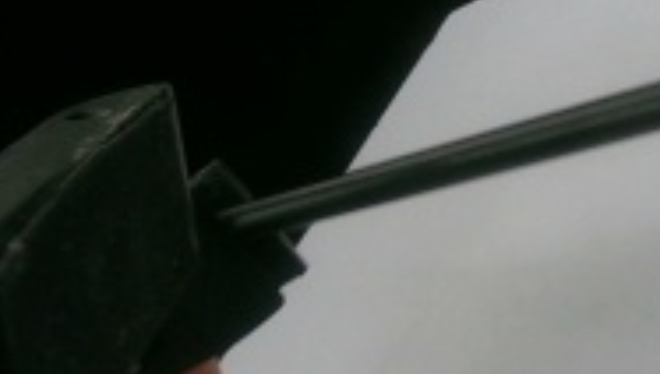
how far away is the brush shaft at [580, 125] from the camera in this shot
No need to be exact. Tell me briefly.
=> From the lens, the brush shaft at [580, 125] is about 8 cm away.
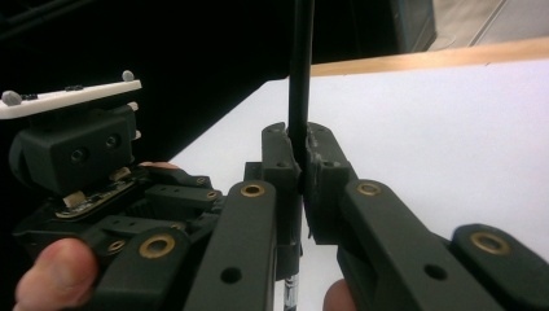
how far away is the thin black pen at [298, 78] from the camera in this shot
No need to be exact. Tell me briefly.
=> From the lens, the thin black pen at [298, 78] is about 9 cm away.
